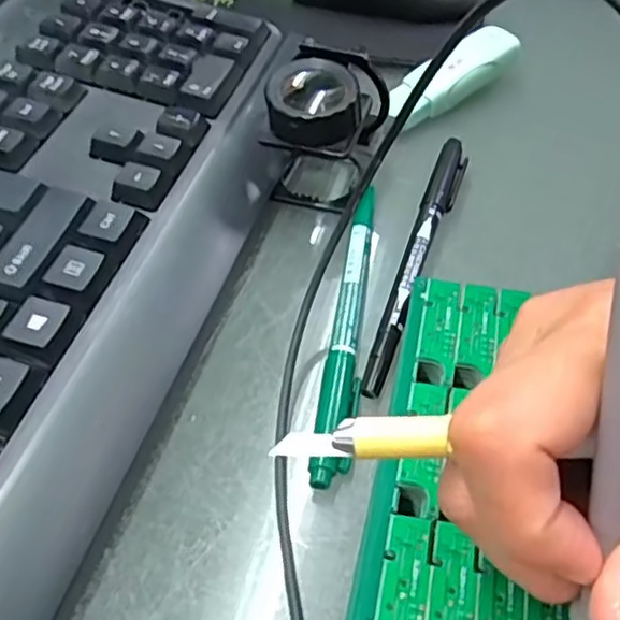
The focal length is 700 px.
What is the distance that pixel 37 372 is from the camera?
9.59 inches

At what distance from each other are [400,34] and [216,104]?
13.2 centimetres

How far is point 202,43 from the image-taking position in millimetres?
346

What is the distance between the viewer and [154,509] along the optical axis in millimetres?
241

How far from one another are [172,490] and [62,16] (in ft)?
0.78

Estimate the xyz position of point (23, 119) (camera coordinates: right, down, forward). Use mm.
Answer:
(-116, -80, 307)

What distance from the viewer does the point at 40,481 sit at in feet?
0.76

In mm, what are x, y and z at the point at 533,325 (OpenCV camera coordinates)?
(55, 3, 164)

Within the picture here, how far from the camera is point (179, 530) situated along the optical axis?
0.777ft

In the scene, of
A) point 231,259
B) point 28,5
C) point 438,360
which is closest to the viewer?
point 438,360

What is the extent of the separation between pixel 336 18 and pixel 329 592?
32.0cm

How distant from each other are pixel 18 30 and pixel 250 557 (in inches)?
10.59

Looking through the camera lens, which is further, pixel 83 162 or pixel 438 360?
pixel 83 162

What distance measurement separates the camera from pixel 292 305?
0.28 meters

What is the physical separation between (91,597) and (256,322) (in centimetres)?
10.7

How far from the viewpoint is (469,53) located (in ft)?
1.14

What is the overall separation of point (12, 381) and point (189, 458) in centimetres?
6.1

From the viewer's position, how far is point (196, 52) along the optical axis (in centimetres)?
34.0

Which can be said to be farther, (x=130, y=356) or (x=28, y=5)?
(x=28, y=5)

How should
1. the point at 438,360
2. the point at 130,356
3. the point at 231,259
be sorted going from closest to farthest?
1. the point at 438,360
2. the point at 130,356
3. the point at 231,259

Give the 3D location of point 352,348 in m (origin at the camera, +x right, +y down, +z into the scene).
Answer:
(0.017, 0.014, 0.260)

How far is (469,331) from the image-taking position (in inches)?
9.40
